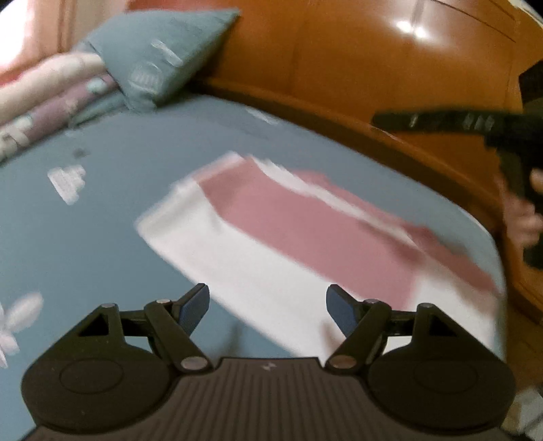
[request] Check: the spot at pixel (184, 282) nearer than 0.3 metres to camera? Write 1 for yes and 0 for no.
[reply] 1
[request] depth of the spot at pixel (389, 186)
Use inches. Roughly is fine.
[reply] 18 inches
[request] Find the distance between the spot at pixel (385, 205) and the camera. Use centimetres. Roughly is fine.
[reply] 40 centimetres
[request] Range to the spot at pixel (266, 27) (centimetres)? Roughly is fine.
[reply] 53 centimetres
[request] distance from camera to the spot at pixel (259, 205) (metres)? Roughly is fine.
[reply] 0.33 metres
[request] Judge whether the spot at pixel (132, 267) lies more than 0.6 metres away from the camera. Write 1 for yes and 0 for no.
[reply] 0
